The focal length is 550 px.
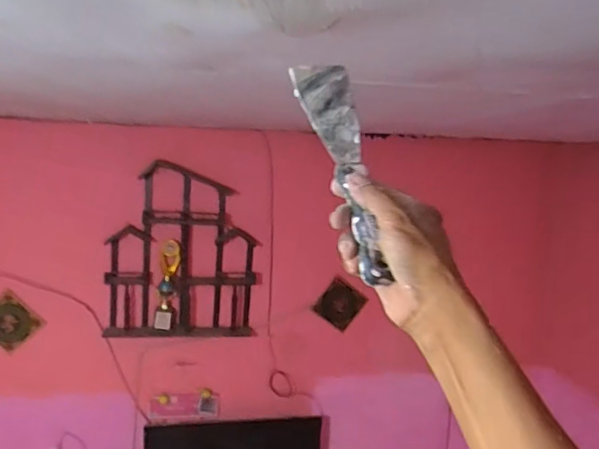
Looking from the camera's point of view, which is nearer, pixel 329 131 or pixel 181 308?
pixel 329 131

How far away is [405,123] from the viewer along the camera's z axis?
241.8 cm

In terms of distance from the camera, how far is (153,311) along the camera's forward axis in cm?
247.6

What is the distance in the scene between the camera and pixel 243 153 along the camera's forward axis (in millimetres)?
2466

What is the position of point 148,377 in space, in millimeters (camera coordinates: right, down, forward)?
(-683, 693, 2531)

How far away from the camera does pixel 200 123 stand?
2.39 m

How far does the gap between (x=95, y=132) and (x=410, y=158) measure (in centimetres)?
136.1

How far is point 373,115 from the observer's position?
2440 mm

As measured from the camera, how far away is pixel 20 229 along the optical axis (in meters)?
2.40

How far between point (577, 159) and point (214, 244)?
1558 millimetres

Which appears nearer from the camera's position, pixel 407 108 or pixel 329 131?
pixel 329 131

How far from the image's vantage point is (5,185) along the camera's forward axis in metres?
2.34

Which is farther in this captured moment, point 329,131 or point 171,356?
point 171,356

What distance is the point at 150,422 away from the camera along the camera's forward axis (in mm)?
2554

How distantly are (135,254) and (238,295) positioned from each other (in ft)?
1.61

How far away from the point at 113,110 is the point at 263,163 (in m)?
0.66

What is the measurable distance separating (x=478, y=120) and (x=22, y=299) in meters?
2.09

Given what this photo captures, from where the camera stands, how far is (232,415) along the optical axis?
2.56 m

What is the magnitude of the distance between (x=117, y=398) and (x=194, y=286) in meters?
0.64

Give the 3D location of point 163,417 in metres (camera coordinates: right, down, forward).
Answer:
(-0.622, 0.882, 2.550)

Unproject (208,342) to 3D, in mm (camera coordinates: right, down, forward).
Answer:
(-414, 536, 2530)
